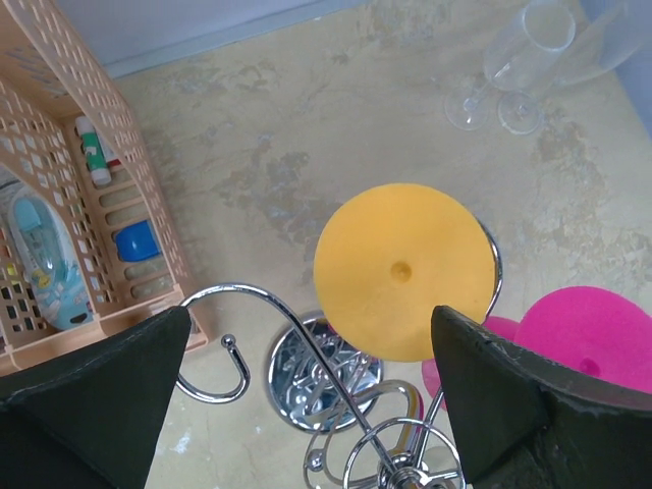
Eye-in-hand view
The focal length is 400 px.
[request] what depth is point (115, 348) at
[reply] Approximately 98 mm.
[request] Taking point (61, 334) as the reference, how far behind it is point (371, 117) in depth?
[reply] Approximately 169 mm.
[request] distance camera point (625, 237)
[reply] Approximately 575 mm.
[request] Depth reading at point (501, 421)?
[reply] Approximately 89 mm.
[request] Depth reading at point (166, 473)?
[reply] Approximately 452 mm.
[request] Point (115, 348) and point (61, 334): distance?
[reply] Approximately 352 mm.
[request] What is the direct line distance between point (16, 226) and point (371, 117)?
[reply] Approximately 443 mm.
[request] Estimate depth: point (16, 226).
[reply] Approximately 424 mm.
